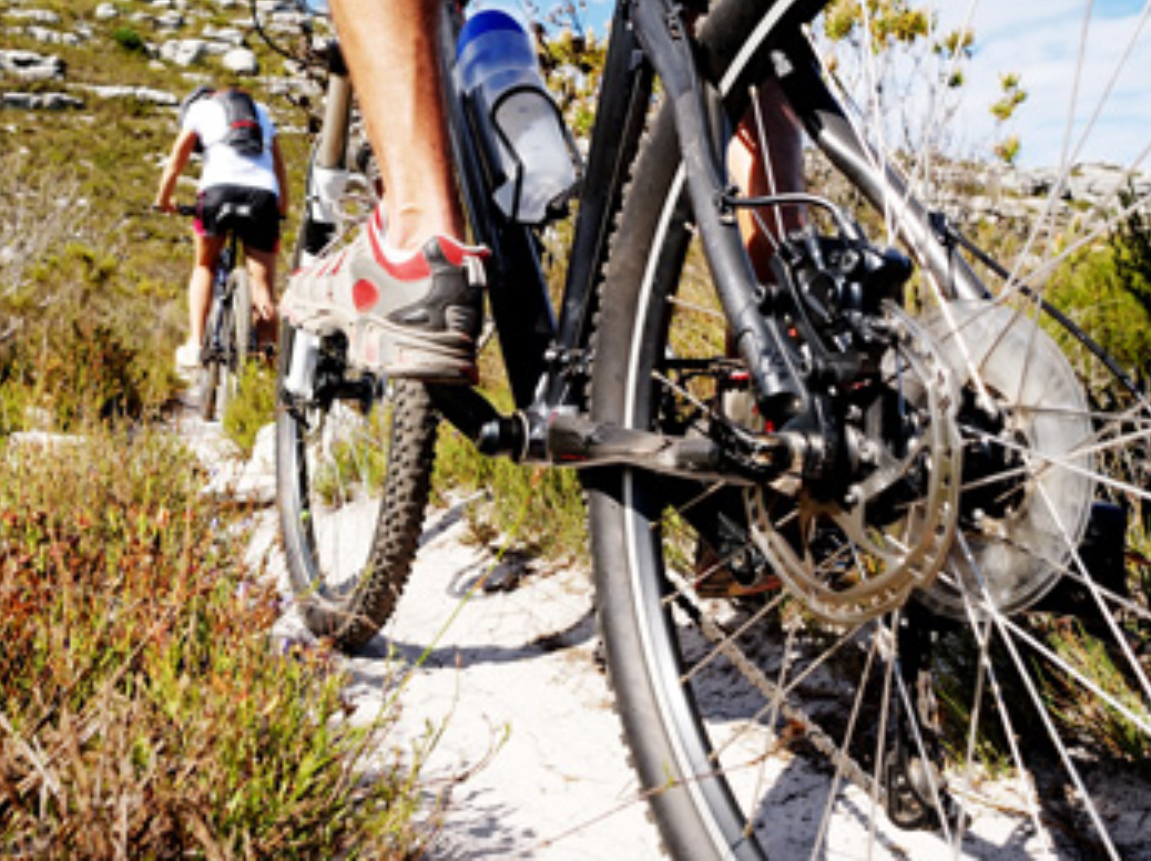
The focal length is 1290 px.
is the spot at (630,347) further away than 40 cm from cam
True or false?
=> True
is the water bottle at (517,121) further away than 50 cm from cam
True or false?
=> True
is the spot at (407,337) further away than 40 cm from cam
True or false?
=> True
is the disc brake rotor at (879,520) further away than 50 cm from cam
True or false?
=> True
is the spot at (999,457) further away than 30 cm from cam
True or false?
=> True
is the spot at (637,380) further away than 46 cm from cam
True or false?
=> True
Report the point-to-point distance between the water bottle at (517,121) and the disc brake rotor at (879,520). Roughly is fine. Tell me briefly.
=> About 43 cm, straight-line.
